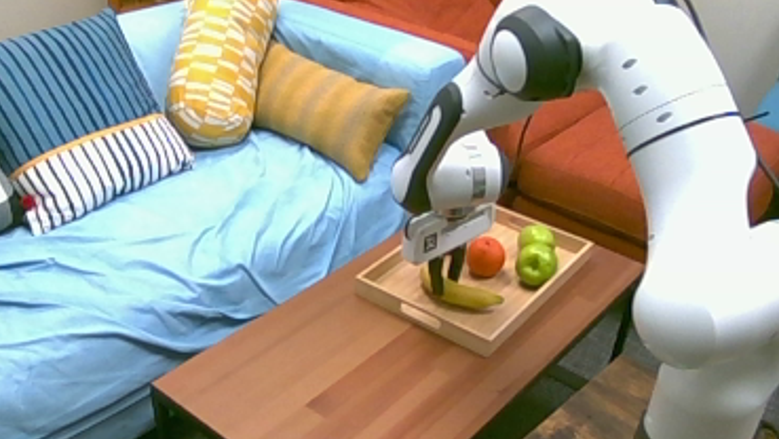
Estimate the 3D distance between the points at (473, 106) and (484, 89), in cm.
2.7
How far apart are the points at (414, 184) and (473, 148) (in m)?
0.119
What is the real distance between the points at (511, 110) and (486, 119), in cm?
3.5
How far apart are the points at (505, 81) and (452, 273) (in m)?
0.518
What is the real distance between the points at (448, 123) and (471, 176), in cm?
14.8
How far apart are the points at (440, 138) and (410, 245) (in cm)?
28.1
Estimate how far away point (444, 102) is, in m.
1.138
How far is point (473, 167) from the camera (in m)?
1.264
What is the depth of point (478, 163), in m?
1.266
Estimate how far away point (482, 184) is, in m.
1.269
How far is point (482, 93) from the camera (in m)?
1.094
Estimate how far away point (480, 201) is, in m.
1.291
